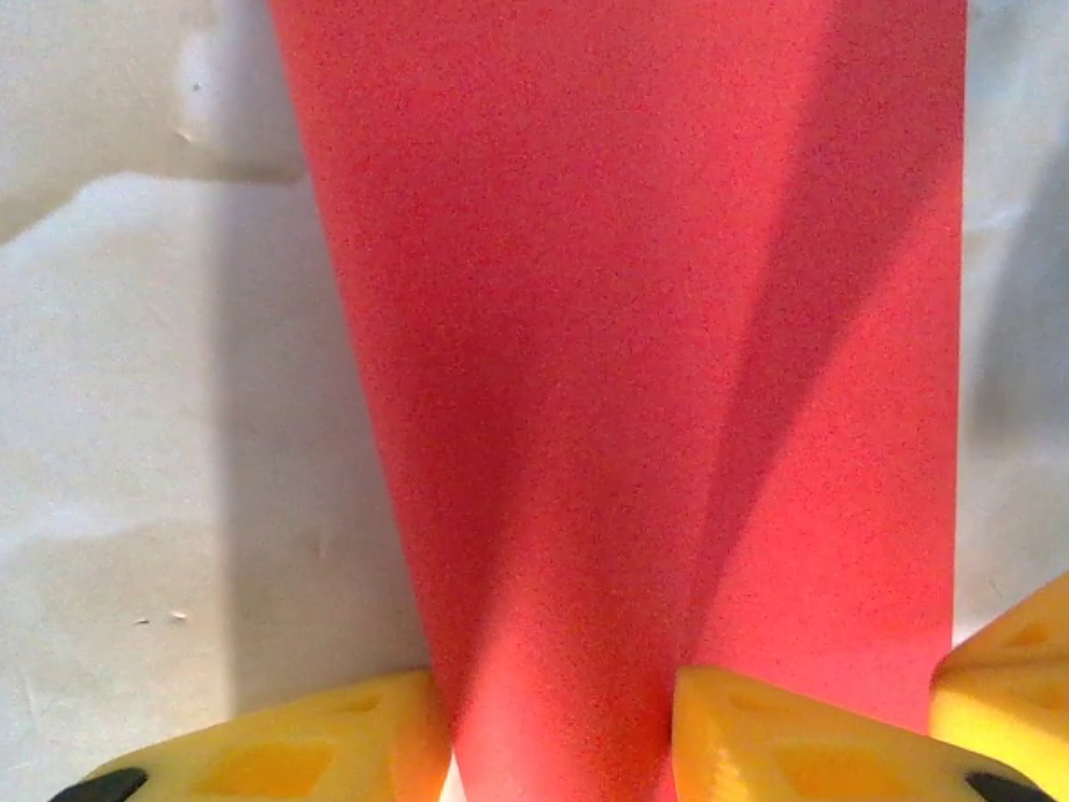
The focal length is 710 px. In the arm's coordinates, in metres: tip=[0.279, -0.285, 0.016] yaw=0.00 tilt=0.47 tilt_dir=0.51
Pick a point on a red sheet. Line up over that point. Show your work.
Red sheet: at (645, 239)
Going straight down, the gripper lands at: (553, 698)
Gap right in the picture ≈ 0.011 m
Gap up in the picture ≈ 0.059 m
Picture right, in the arm's axes = (cos(yaw), sin(yaw)) = (cos(0.00), sin(0.00)) = (1.000, 0.000)
Picture up, in the arm's axes = (-sin(yaw), cos(yaw)) = (0.000, 1.000)
Move = gap right × picture right + gap up × picture up = 0.011 × (1.000, 0.000) + 0.059 × (0.000, 1.000) = (0.011, 0.059) m
New position = tip + move = (0.279, -0.285) + (0.011, 0.059) = (0.290, -0.226) m
Length of the move = √(0.011² + 0.059²) = 0.060 m
Lined up before the move (within 0.02 m)? 0.060 ≥ 0.02, so no
